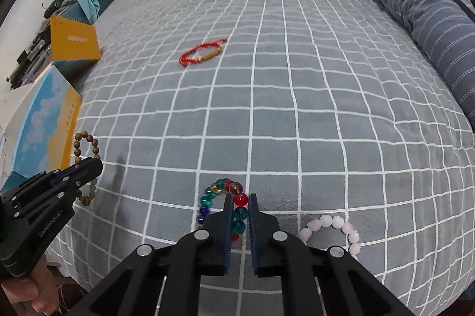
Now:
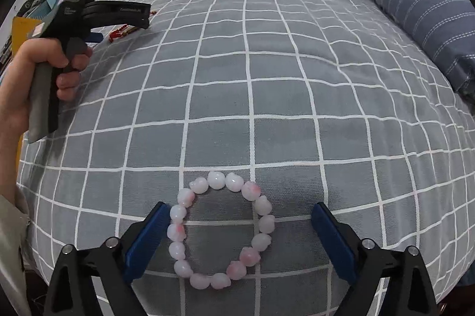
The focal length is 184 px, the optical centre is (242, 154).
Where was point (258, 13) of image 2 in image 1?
[331, 62]
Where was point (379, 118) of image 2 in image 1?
[420, 169]
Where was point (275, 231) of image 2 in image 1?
[358, 253]
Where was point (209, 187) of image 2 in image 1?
[321, 226]
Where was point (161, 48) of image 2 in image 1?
[255, 91]
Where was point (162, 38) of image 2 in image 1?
[251, 78]
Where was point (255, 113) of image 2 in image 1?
[348, 170]
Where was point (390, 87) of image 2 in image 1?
[428, 141]
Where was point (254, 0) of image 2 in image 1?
[321, 42]
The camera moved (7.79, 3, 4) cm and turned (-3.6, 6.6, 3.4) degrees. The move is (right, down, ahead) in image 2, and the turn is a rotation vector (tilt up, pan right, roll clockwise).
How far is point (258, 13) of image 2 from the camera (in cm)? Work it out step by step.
Same point in image 1: (331, 62)
Lens distortion: too large to triangulate
Estimated depth ≈ 19.3 cm
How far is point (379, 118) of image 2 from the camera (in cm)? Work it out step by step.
Same point in image 1: (420, 169)
Lens distortion: too large to triangulate
Estimated depth ≈ 13.2 cm
